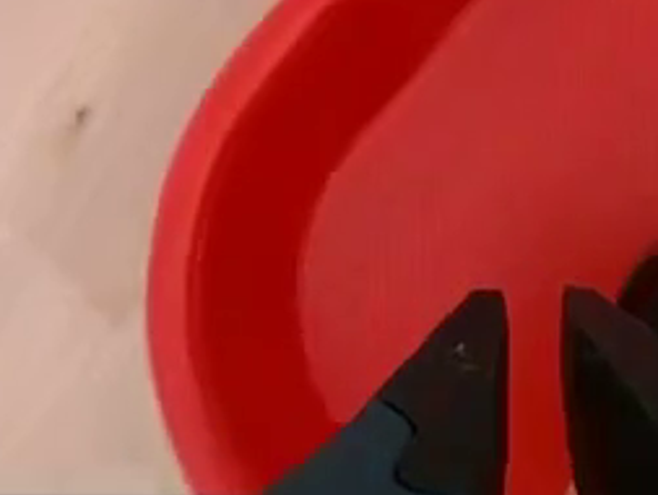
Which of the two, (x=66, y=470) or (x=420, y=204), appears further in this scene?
(x=66, y=470)

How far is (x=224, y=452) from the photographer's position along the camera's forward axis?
0.485 ft

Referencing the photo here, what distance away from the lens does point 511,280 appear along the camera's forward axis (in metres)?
0.155

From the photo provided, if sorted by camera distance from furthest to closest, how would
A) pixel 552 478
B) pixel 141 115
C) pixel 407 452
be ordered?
pixel 141 115 > pixel 552 478 > pixel 407 452

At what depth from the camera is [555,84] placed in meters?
0.154

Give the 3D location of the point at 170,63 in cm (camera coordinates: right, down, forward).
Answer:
(-3.2, -3.8, 17.9)

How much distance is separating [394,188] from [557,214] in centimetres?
3.2

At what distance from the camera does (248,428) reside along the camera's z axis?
0.151m

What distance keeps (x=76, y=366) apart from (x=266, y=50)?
7.7 cm

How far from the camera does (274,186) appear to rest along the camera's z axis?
156mm

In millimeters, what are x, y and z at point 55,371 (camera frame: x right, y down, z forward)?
(-54, 25, 182)

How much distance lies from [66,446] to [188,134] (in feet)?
0.234

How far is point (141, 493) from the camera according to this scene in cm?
17.5

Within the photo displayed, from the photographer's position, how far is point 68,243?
7.20 inches

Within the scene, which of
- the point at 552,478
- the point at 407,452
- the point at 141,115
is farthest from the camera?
the point at 141,115

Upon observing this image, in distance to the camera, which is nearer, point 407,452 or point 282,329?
point 407,452

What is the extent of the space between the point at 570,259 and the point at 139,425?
0.298 feet

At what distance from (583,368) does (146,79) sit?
123 millimetres

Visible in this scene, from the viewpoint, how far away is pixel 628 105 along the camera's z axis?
0.490ft

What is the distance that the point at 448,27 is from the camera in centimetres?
15.9

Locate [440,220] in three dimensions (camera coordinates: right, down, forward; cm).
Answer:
(2.2, -0.5, 15.9)

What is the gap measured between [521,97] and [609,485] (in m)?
0.091

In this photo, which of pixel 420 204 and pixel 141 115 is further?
pixel 141 115
